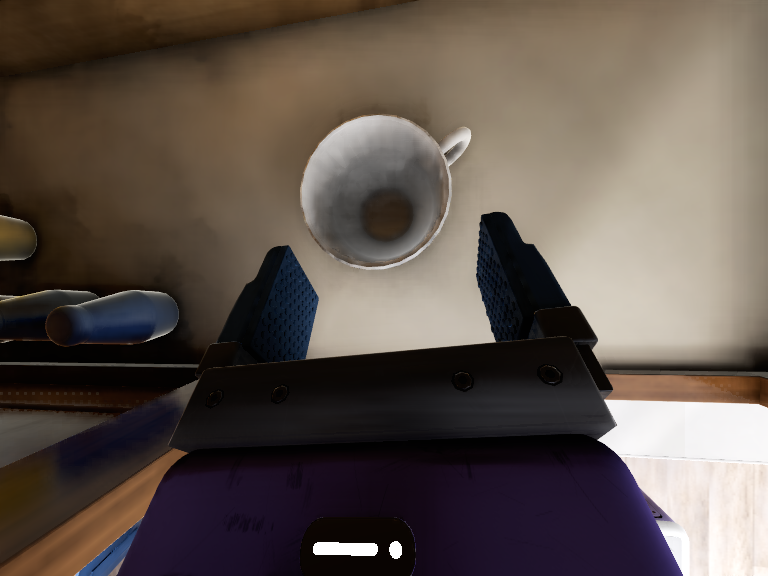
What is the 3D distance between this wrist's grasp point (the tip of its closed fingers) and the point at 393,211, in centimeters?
8.9

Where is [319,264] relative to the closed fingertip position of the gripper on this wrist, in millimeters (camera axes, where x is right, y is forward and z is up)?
(-54, 91, 7)

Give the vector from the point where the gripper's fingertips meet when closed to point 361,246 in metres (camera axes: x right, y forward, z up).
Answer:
(-0.018, 0.066, 0.017)

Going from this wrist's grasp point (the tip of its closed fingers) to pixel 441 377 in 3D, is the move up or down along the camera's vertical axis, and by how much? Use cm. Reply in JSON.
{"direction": "down", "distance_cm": 3.2}

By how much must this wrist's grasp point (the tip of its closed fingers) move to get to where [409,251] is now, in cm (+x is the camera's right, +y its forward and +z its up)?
(1.4, 3.9, 1.0)

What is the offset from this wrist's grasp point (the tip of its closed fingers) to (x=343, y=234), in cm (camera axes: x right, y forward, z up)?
(-3.0, 6.3, 2.5)

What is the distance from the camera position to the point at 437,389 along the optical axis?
6.0 cm

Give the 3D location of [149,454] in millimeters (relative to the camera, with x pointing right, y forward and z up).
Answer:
(-97, 114, -69)

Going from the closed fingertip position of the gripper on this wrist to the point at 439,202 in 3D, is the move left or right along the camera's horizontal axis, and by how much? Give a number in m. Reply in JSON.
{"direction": "right", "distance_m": 0.031}

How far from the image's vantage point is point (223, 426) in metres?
0.064

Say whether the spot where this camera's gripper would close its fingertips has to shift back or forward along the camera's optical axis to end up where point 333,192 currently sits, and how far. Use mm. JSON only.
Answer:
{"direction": "forward", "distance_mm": 57}

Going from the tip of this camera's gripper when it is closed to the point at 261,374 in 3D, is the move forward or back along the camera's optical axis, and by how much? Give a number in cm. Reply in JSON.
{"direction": "back", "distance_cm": 5.9}

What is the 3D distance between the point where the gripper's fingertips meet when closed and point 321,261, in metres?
0.105

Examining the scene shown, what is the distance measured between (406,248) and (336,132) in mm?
81

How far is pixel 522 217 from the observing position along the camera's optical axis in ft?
0.651

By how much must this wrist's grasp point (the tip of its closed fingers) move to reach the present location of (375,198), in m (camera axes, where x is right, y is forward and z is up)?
(-0.008, 0.078, 0.056)

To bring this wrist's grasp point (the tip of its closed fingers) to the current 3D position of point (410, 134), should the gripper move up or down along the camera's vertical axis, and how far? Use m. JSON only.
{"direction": "up", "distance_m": 0.074}

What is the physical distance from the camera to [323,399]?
0.064 metres

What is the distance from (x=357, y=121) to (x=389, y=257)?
0.082 m

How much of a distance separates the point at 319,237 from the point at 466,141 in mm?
102
